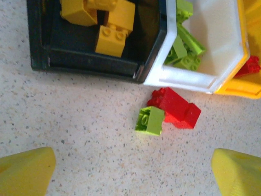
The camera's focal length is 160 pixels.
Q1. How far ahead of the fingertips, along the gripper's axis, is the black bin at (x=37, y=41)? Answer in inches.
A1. 2.8 in.

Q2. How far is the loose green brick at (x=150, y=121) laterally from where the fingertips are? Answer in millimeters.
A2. Right 21 mm.

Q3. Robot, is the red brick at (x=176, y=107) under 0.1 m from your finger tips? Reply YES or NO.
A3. NO.

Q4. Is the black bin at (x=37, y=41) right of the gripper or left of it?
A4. Left.

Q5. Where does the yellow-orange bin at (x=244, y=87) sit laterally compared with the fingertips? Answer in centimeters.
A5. Right 18.5 cm.

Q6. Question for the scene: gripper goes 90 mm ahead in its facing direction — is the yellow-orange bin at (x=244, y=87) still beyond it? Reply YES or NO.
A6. YES.

